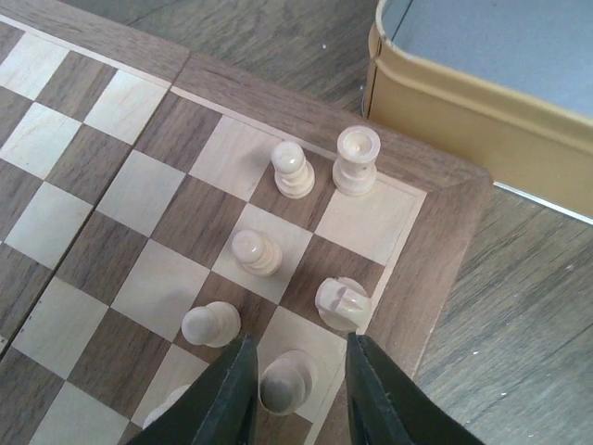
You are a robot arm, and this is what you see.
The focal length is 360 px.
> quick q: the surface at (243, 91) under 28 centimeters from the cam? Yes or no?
Yes.
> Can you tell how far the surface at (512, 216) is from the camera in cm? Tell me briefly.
It's about 16.1 centimeters away.
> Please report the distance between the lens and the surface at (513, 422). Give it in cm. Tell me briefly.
That's 14.2 centimeters.
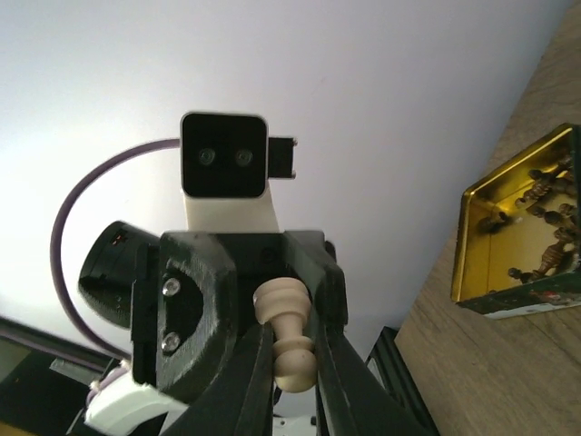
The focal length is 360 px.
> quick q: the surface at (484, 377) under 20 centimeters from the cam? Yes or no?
No.
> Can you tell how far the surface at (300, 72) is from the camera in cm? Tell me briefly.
It's about 61.4 centimeters away.
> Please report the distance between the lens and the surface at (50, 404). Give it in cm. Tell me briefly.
That's 75.7 centimeters.
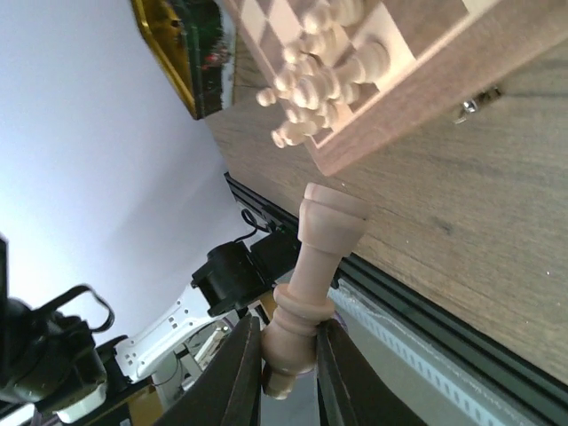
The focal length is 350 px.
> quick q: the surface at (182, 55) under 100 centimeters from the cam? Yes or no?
Yes.
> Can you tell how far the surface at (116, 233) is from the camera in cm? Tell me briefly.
It's about 70.1 centimeters away.
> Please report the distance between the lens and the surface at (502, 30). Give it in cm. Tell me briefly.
That's 11.5 centimeters.
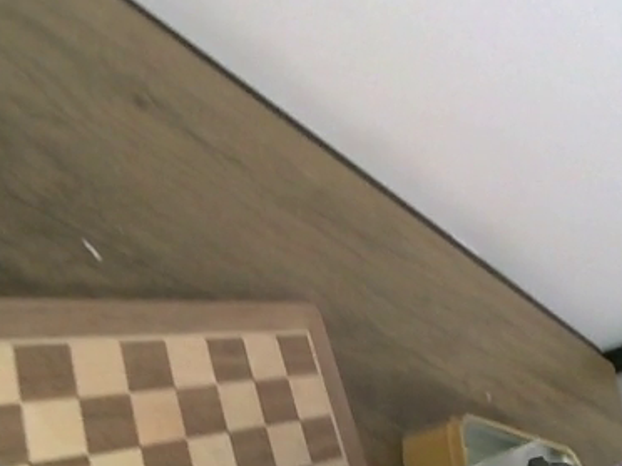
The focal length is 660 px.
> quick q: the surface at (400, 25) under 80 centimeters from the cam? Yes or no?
Yes.
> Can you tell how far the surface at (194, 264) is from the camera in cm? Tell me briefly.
It's about 46.1 centimeters away.
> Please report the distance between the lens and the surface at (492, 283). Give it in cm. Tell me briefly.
That's 76.8 centimeters.
